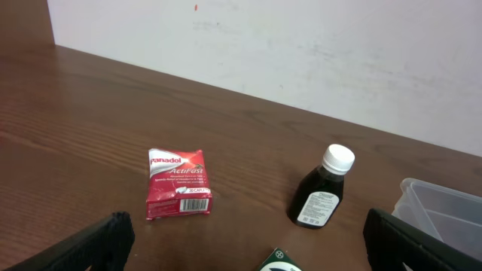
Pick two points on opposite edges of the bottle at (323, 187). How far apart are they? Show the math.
Physical span ≈ 4.7 cm
Opposite edges: (306, 176), (341, 199)
Span in pixels = √((341 − 306)² + (199 − 176)²) = 42 px
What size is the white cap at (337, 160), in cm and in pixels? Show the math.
Physical span ≈ 3.2 cm
Opposite edges: (331, 172), (344, 147)
Span in pixels = √((344 − 331)² + (172 − 147)²) = 28 px
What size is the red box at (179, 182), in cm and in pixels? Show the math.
Physical span ≈ 7.8 cm
Opposite edges: (179, 152), (179, 214)
Span in pixels = 214 − 152 = 62 px
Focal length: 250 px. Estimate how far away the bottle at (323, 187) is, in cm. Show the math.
Depth = focal length × physical span / span in pixels = 250 × 4.7 / 42 = 28.0 cm
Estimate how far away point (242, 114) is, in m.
0.527
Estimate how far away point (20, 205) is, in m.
0.252
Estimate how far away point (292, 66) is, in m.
0.564
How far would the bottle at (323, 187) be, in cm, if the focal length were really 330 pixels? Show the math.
Depth = focal length × physical span / span in pixels = 330 × 4.7 / 42 = 36.9 cm
